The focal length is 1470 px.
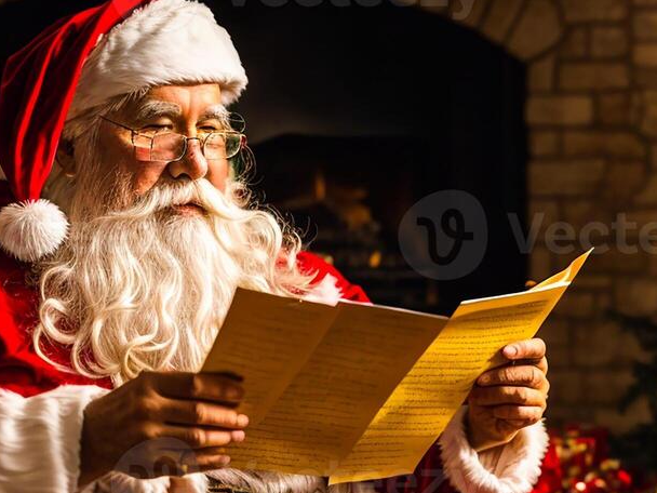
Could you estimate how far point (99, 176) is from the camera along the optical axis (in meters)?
2.46

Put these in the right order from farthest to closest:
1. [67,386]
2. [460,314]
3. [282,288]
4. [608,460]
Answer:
1. [608,460]
2. [282,288]
3. [67,386]
4. [460,314]

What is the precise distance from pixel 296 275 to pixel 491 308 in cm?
81

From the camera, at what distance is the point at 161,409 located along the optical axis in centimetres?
176

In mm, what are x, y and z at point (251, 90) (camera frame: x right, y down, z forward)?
(-249, -505, 4765)

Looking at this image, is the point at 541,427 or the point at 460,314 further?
the point at 541,427

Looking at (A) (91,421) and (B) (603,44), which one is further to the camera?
(B) (603,44)

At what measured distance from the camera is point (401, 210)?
4.76 m

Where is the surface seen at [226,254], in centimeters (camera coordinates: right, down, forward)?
(-17, 1, 245)

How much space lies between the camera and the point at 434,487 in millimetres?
2309

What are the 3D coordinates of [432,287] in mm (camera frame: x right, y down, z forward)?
(336, 131, 4701)

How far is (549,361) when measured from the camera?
4674 mm

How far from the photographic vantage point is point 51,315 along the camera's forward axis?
7.53 ft

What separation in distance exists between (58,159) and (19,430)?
2.47 feet

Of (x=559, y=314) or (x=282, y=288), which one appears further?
(x=559, y=314)

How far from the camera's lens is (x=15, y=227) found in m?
2.33

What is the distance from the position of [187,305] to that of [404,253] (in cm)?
241

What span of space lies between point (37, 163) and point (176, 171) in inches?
8.8

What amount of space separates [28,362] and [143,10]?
0.69 meters

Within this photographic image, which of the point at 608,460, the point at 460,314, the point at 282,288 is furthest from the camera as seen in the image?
the point at 608,460

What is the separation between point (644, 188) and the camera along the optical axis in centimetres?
455

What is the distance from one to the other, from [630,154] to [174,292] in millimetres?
2529

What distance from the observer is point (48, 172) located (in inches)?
95.1
